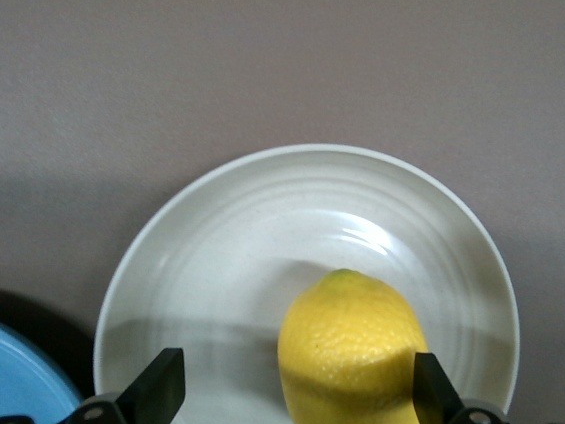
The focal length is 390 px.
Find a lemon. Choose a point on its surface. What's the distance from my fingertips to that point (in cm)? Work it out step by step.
Where the fingertips would meet: at (298, 369), depth ≈ 16.4 cm
Lemon: at (350, 339), depth ≈ 14.3 cm
Forward = object depth − fingertip depth = 14.3 − 16.4 = -2.1 cm
Right of the fingertips ≈ 2.0 cm
Down from the fingertips ≈ -1.9 cm
Total distance = √(forward² + right² + down²) = √((-2.1)² + 2.0² + (-1.9)²) = 3.5 cm
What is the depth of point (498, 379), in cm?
18.9
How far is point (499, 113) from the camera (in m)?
0.204
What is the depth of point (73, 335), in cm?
18.0
